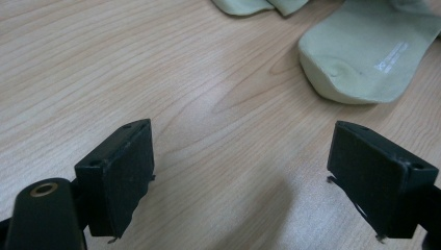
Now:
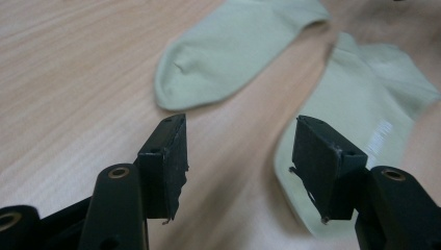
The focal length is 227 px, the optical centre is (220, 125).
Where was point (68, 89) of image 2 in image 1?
out of view
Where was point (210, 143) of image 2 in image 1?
[236, 28]
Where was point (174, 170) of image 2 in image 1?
on the gripper
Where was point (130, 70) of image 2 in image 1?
out of view
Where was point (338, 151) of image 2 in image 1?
on the gripper
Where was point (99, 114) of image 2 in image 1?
out of view
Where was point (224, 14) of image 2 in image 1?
out of view
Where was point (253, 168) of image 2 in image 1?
[276, 53]
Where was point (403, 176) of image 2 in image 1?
on the gripper
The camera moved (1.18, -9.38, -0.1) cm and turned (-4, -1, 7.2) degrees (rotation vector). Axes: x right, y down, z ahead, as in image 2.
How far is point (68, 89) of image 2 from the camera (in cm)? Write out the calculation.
In image 1: out of view, so can't triangulate
Estimated depth ~ 16.4 cm
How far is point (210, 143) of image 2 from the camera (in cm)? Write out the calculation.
In image 1: (236, 28)
Lens distortion: small
Corrected for the turn = (236, 28) rotated by (4, 1, -7.2) degrees = (227, 7)
Disparity in y = 7 - 143 = -136 px
Pixels from centre = 7 - 125 = -118 px
Depth = (focal length * move down - pixels from centre * move ahead) / disparity = (227 * (-9.38) - (-118) * (-0.1)) / (-136) = (-2129.26 - 11.8) / (-136) = -2141.06 / (-136) = 15.7 cm
